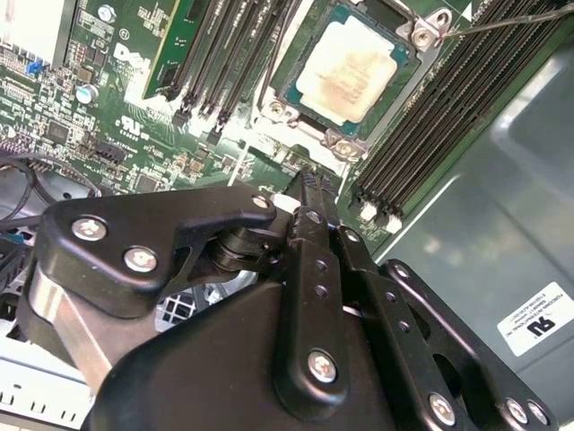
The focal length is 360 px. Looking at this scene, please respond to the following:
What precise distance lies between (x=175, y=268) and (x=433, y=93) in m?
0.171

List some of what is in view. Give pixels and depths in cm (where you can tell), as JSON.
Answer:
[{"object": "thin wire lever", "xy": [502, 22]}, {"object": "cpu", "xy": [346, 76], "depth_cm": 18.7}]

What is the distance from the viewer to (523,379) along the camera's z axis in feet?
0.437

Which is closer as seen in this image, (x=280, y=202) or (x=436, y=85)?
(x=280, y=202)

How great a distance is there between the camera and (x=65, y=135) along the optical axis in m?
0.213

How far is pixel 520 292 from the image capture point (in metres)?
0.150

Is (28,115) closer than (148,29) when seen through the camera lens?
No

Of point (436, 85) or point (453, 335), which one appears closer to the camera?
point (453, 335)

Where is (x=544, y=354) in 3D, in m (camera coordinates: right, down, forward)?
(0.096, 0.052, 0.131)

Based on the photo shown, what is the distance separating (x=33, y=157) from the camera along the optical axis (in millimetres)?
220

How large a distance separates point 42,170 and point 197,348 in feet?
0.711

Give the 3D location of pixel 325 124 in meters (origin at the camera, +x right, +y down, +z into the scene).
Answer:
(0.023, -0.051, 0.205)

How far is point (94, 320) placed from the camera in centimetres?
6.4

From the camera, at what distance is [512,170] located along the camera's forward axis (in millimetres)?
182

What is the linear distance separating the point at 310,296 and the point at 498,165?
0.540 feet

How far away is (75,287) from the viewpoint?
65 millimetres

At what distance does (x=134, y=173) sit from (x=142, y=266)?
17.7cm

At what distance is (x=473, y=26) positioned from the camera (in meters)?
0.180
